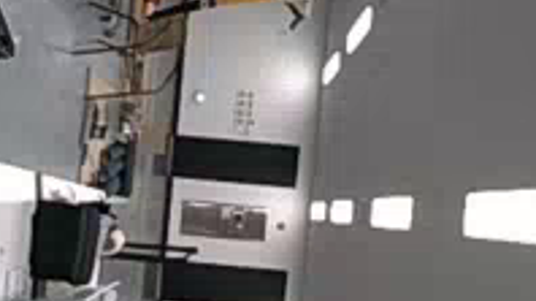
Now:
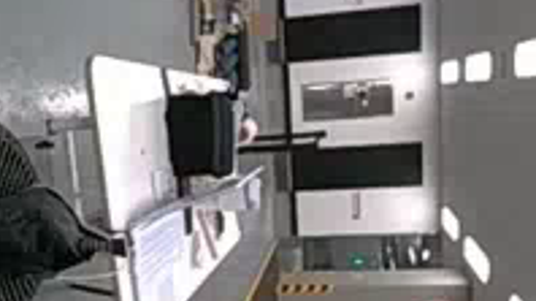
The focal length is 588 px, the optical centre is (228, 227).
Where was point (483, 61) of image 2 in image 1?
[346, 206]
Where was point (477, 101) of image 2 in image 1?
[339, 241]
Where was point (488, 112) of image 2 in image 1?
[347, 253]
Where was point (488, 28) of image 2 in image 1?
[354, 179]
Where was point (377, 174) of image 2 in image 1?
[243, 296]
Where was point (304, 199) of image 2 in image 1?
out of view
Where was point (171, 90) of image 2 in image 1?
[43, 195]
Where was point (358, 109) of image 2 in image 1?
[233, 231]
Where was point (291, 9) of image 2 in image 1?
[182, 128]
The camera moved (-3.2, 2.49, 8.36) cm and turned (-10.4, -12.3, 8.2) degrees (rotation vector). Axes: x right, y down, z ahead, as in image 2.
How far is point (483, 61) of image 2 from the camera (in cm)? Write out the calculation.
Same point in image 1: (346, 206)
Lens distortion: small
Without the rotation = (346, 206) rotated by (10.4, 12.3, -8.2) degrees = (478, 64)
Disparity in x = 478 - 483 = -5 px, too small to triangulate
Estimated depth ≈ 622.9 cm
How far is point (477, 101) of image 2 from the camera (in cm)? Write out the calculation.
Same point in image 1: (339, 241)
Lens distortion: small
Without the rotation = (339, 241) rotated by (10.4, 12.3, -8.2) degrees = (473, 104)
Disparity in x = 473 - 477 = -4 px, too small to triangulate
Estimated depth ≈ 646.3 cm
